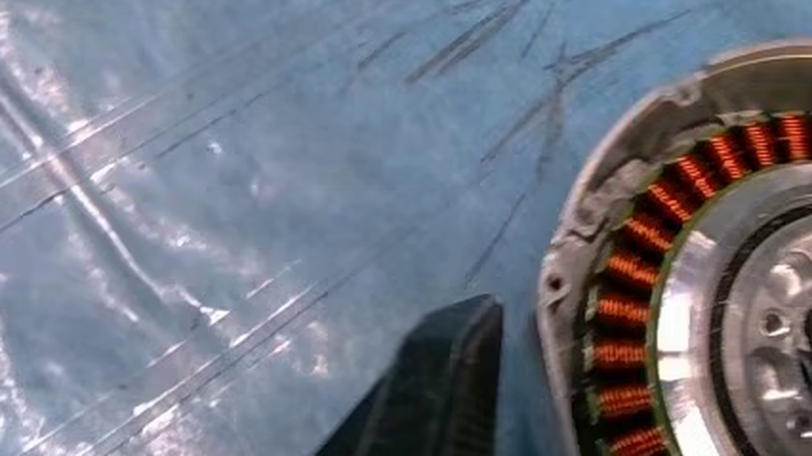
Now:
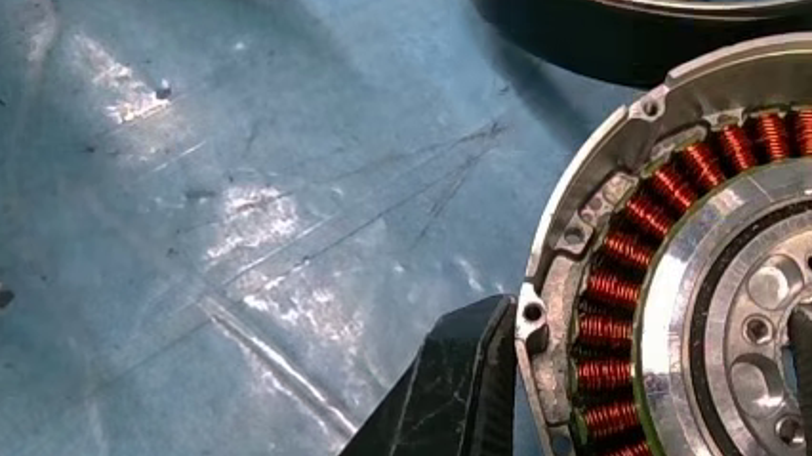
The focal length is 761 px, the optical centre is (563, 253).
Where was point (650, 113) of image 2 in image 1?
moved
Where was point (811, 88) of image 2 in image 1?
moved
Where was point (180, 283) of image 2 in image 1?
out of view
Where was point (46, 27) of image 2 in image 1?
out of view
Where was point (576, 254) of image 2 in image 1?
moved
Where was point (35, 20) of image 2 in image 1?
out of view
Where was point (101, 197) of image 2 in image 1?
out of view
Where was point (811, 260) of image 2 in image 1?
moved
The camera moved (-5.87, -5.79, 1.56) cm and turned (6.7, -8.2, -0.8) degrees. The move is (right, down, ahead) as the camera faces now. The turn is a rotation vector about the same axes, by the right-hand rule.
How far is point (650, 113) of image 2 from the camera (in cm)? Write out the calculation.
In image 1: it moved, so can't triangulate
Estimated depth ≈ 11.3 cm
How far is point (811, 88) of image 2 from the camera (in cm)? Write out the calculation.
In image 1: it moved, so can't triangulate
Estimated depth ≈ 12.1 cm
